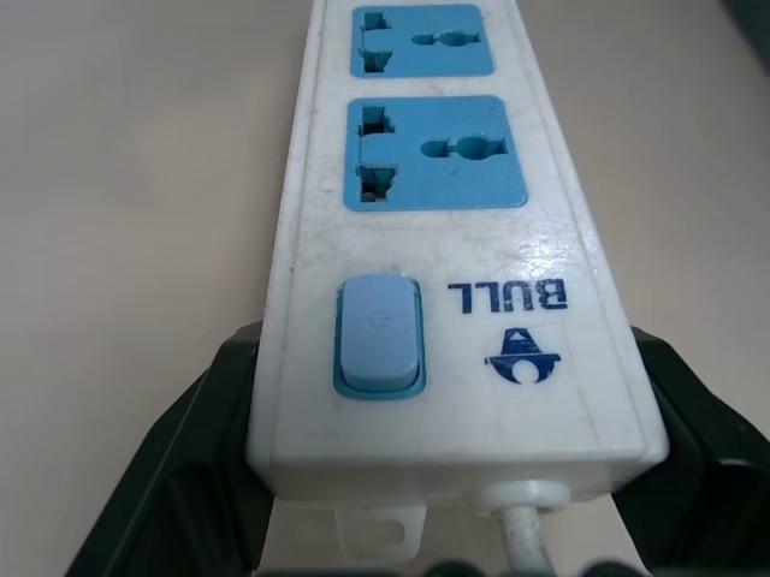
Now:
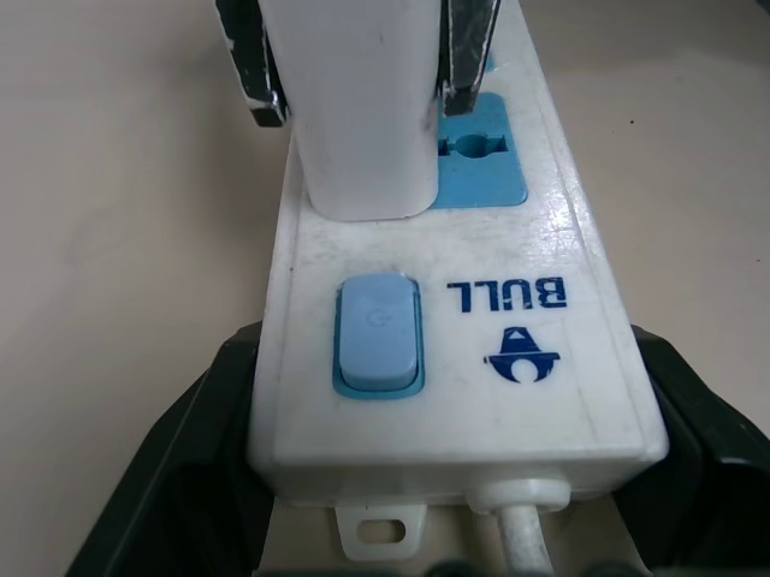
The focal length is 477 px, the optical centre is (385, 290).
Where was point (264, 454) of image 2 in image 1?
on the gripper
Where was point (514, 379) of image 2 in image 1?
moved
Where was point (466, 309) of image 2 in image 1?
moved
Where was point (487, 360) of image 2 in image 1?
moved
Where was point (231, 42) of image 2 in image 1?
moved
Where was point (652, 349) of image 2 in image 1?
on the gripper
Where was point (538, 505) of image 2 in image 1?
on the gripper
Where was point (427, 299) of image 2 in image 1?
moved
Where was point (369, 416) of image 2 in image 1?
moved
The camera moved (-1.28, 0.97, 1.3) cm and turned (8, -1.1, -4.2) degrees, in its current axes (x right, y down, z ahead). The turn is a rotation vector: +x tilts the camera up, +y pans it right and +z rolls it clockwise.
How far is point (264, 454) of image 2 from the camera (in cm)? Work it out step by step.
Same point in image 1: it moves with the camera, so can't triangulate
Depth by eye ≈ 6.3 cm
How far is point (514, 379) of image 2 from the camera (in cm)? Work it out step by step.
Same point in image 1: it moved, so can't triangulate
Depth by eye ≈ 6.8 cm
